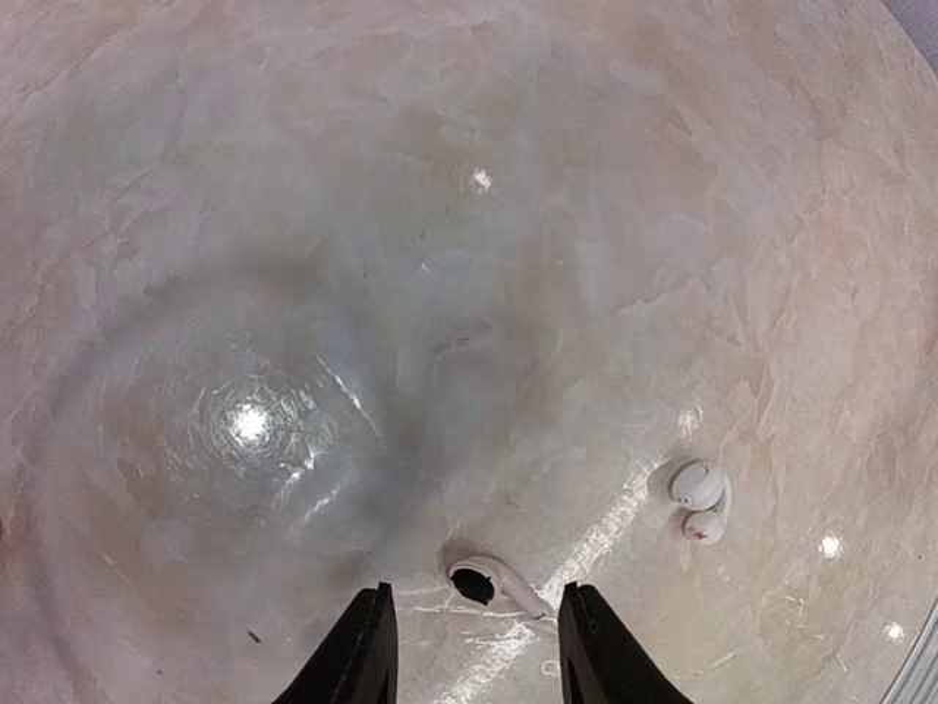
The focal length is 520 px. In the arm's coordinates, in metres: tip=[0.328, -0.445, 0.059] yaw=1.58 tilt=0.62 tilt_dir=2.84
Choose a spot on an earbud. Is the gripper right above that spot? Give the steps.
Earbud: at (479, 578)
Spot straight below the gripper: (439, 550)
Offset right in the image ≈ 0.012 m
Offset up in the image ≈ -0.009 m
Image right, in the arm's axes = (cos(yaw), sin(yaw)) = (cos(1.58), sin(1.58)) = (-0.009, 1.000)
Image up, in the arm's axes = (-sin(yaw), cos(yaw)) = (-1.000, -0.009)
Move = offset right × image right + offset up × image up = 0.012 × (-0.009, 1.000) + (-0.009) × (-1.000, -0.009) = (0.009, 0.012) m
Target = tip + move = (0.328, -0.445) + (0.009, 0.012) = (0.337, -0.433) m
Distance to move = √(0.009² + 0.012²) = 0.015 m
Lined up (within 0.02 m)? 0.015 < 0.02, so yes
